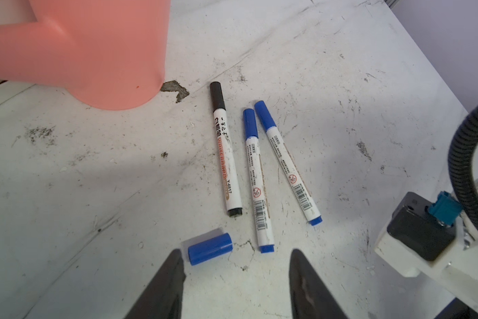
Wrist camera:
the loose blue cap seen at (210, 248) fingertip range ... 0.099 meters
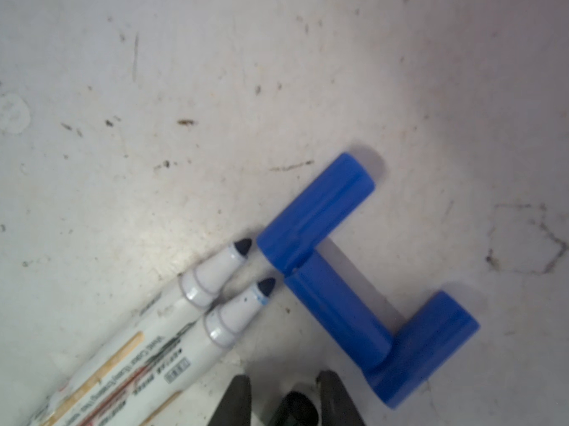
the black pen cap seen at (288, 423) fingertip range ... 0.010 meters
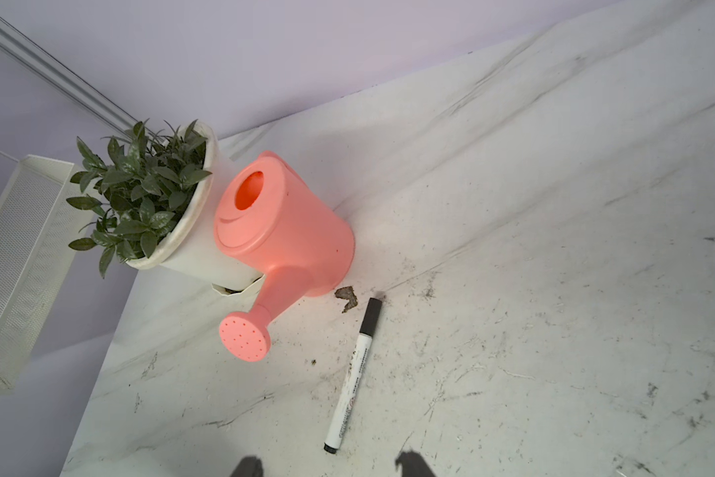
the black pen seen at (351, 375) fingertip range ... 0.217 meters
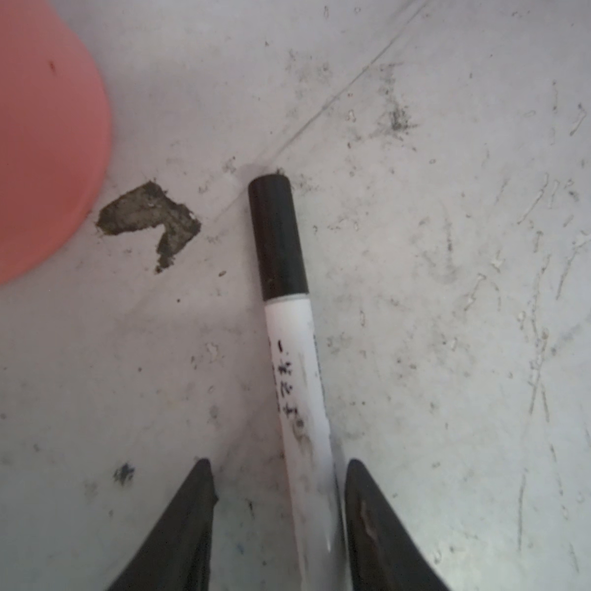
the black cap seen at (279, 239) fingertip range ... 0.065 meters
